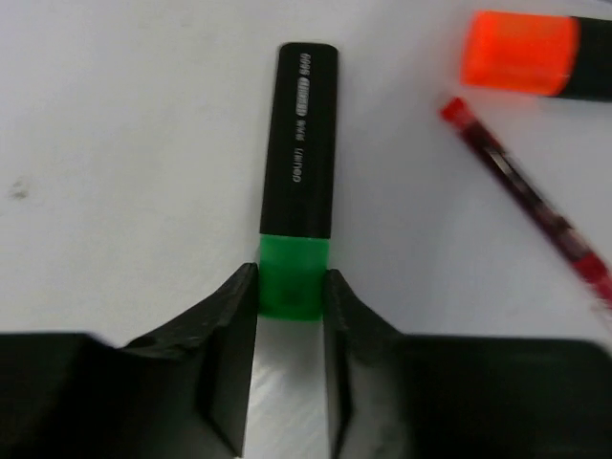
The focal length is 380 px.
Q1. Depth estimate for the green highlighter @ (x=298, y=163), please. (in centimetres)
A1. It's 13.7 cm away.

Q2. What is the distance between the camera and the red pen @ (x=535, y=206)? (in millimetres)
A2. About 136 mm from the camera.

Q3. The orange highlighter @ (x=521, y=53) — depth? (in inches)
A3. Estimated at 4.9 in.

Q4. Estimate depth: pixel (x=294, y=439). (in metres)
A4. It's about 0.155 m away.

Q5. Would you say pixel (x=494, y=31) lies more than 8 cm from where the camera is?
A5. Yes

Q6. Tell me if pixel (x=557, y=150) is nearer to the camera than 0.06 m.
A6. No

